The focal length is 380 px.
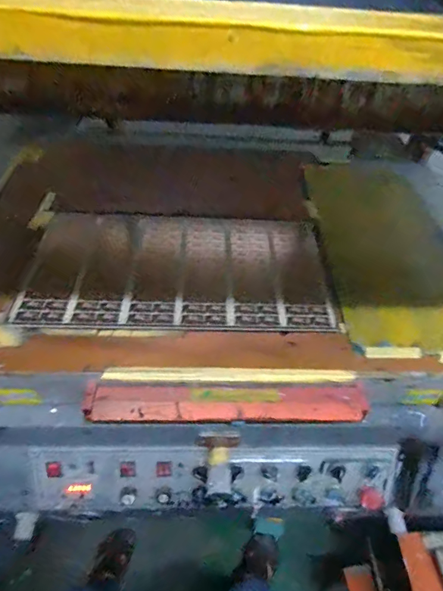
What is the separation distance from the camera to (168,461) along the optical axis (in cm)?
60.2

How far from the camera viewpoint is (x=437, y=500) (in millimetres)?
633

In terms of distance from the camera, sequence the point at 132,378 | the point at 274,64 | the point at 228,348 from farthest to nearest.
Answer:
the point at 228,348 → the point at 132,378 → the point at 274,64

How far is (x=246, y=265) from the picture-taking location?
71.9 centimetres

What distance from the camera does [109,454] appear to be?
598 mm

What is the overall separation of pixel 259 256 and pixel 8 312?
43.5 cm

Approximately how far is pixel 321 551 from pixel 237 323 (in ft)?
3.070

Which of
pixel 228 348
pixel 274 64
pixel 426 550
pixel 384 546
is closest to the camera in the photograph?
pixel 274 64

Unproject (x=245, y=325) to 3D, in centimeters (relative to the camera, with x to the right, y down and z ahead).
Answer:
(3.8, 5.0, 60.4)

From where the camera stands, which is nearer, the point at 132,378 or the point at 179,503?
the point at 132,378

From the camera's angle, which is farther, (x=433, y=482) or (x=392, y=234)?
(x=392, y=234)

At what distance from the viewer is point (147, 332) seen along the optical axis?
23.18 inches

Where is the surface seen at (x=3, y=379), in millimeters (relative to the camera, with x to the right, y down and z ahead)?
(-309, 121, 541)

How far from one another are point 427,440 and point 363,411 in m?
0.171

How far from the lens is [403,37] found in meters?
0.197

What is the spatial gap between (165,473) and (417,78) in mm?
598

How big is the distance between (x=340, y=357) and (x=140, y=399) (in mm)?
303

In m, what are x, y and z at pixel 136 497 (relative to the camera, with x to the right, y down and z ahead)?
(-0.143, 0.338, 0.604)

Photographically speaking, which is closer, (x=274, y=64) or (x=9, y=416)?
(x=274, y=64)

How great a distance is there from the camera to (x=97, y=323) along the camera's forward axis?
59.7cm

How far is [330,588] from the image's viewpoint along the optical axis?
1012mm

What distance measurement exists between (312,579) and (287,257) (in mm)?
1003

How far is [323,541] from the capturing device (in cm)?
109.0
